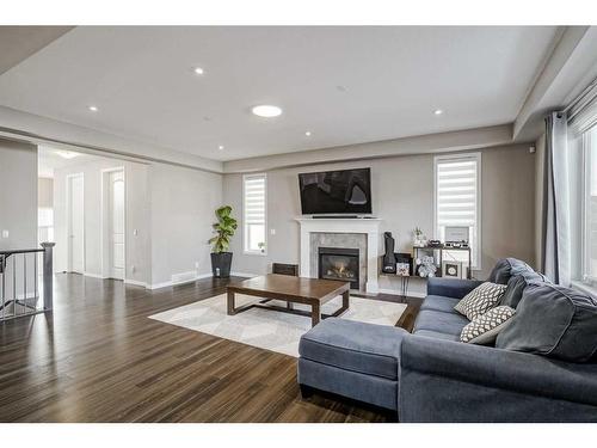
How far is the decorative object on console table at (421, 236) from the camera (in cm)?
509.8
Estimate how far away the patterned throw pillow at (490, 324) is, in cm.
201.6
